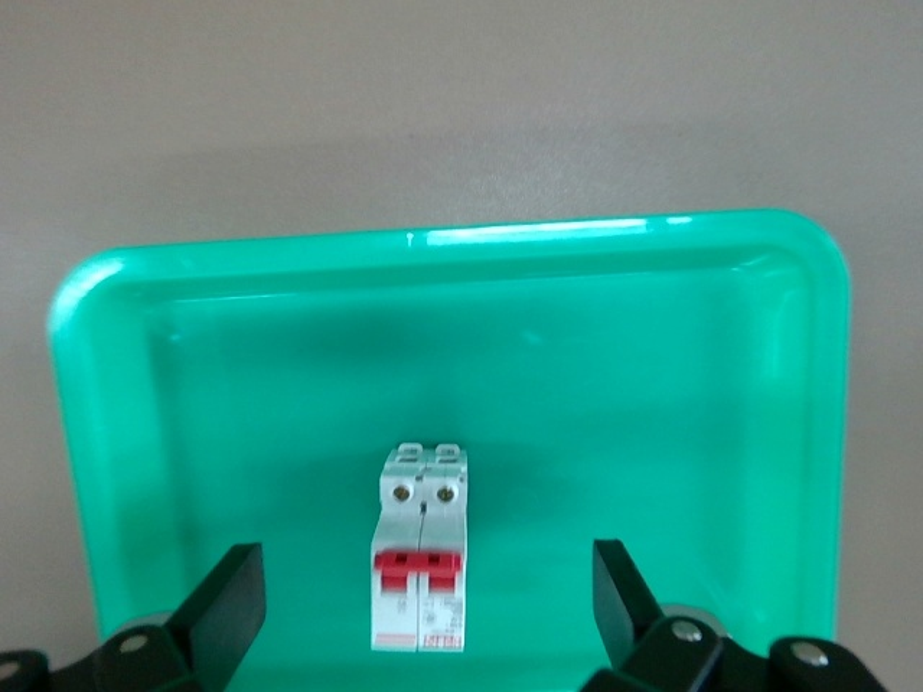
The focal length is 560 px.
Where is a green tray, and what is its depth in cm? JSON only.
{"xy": [649, 375], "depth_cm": 25.9}
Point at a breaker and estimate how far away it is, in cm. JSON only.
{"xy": [421, 565], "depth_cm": 20.1}
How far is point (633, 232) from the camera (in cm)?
22.2
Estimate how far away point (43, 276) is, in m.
0.252
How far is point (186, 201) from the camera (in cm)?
24.7
